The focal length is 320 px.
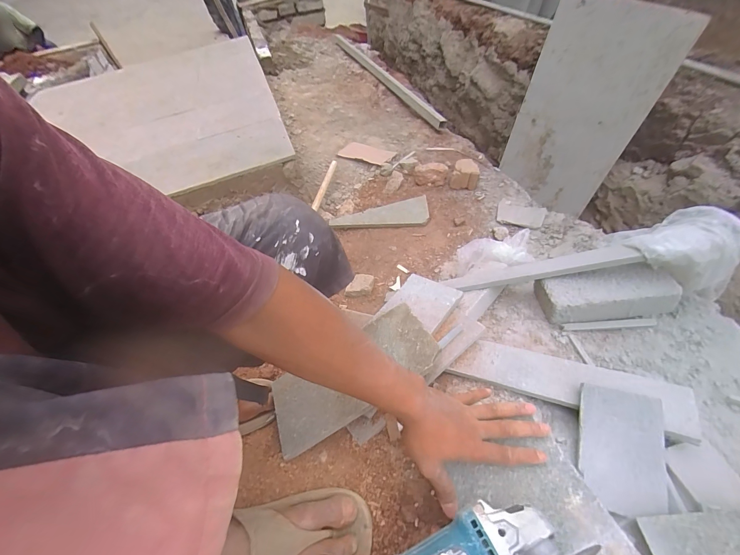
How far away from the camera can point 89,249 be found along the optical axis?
0.20 metres

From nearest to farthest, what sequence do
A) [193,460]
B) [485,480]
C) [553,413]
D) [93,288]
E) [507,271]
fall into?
[193,460] < [93,288] < [485,480] < [553,413] < [507,271]

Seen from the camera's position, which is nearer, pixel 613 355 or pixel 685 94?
pixel 613 355

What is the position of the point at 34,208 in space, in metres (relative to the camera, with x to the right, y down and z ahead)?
(-0.190, -0.039, 0.179)

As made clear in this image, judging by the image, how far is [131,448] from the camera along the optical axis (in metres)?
0.10

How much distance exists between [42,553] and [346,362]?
0.793ft

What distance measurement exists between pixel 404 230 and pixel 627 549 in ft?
2.48

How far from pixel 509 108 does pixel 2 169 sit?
2065mm

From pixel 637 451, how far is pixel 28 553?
0.57 m

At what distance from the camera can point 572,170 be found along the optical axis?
1511mm

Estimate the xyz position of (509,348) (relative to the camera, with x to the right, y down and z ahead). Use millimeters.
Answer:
(245, 125, 557)

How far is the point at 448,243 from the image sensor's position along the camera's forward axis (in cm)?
87.3

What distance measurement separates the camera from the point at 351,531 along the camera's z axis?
38.9 cm

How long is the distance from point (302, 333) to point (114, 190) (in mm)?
174

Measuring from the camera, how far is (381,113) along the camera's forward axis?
147.4cm

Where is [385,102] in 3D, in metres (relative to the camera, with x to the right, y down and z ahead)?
(0.076, -0.856, 1.549)

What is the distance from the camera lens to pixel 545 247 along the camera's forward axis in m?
0.80

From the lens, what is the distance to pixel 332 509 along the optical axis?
39.6 cm

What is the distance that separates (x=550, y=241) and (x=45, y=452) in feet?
3.01

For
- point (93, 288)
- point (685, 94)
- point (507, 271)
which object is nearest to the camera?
point (93, 288)

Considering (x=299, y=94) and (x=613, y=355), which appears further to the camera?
(x=299, y=94)

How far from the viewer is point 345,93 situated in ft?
5.83

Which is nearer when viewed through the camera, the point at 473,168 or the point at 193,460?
the point at 193,460
